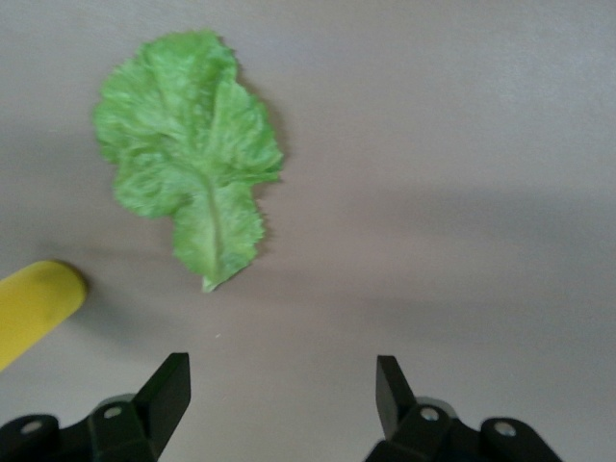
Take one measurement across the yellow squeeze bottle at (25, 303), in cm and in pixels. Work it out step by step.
Real size ~ 4.7 cm
Edges: (5, 278), (49, 332)
Size in the image = sqrt((49 - 5)**2 + (332 - 278)**2) = 70 px
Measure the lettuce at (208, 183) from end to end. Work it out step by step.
Real size ~ 15.2 cm
Edges: (133, 57), (253, 258)
Size in the image = sqrt((253 - 133)**2 + (258 - 57)**2) = 234 px
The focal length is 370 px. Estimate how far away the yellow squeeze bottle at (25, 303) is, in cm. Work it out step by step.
Depth = focal length * real size / size in the image = 370 * 4.7 / 70 = 24.8 cm
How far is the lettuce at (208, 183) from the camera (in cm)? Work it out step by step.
Depth = focal length * real size / size in the image = 370 * 15.2 / 234 = 24.0 cm
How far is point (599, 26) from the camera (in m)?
0.219
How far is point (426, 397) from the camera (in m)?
0.311
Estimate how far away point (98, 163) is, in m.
0.260
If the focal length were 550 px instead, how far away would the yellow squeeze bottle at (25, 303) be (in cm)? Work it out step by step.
Depth = focal length * real size / size in the image = 550 * 4.7 / 70 = 36.9 cm
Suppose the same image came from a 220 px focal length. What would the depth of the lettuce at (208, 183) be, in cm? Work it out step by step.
Depth = focal length * real size / size in the image = 220 * 15.2 / 234 = 14.3 cm
